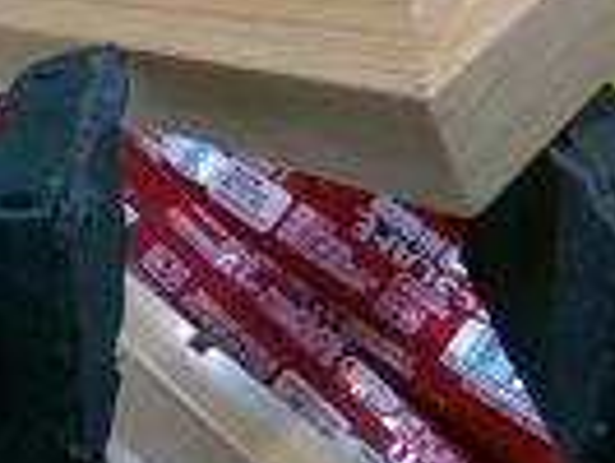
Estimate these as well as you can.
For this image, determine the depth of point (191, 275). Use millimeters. Approximately 203 mm.
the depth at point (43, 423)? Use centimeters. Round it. Approximately 8 cm.
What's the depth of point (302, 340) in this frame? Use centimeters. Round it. Approximately 20 cm.
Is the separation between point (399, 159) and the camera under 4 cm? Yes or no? No.
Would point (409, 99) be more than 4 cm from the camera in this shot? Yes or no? Yes.
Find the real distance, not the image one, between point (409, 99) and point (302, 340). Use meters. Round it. Approximately 0.12 m.
